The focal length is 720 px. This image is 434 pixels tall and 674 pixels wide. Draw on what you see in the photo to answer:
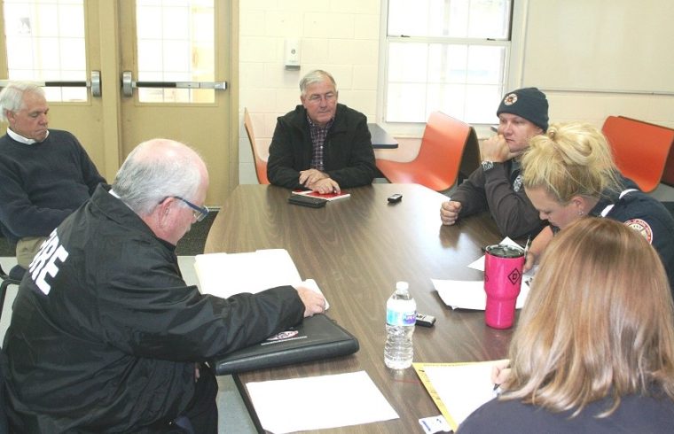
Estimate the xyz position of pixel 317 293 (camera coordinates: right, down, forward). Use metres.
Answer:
(-0.05, 0.19, 1.84)

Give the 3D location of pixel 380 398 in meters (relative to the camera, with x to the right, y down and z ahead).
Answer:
(0.09, 0.36, 1.45)

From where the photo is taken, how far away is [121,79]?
523cm

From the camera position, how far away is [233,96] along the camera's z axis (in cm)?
524

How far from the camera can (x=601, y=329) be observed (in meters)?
1.03

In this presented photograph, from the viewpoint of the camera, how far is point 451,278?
2172 mm

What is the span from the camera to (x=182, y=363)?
5.59ft

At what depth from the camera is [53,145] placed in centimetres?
319

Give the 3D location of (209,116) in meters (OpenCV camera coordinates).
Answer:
(-0.95, -0.75, 5.38)

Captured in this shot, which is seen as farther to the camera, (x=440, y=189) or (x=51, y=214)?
(x=440, y=189)

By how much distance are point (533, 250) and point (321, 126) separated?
5.93 feet

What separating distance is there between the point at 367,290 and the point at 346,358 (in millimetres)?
448

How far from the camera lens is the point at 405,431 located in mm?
1333

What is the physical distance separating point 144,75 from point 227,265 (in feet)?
11.5

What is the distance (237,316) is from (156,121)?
4000 millimetres

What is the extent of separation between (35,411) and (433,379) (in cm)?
89

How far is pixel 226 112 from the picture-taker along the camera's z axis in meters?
5.39

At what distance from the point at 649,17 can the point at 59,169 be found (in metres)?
4.41

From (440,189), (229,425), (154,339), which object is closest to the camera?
(154,339)

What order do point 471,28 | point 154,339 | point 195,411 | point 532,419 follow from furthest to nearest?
point 471,28, point 195,411, point 154,339, point 532,419

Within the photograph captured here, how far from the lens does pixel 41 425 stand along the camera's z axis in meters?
1.61

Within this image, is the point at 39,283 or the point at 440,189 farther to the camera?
the point at 440,189
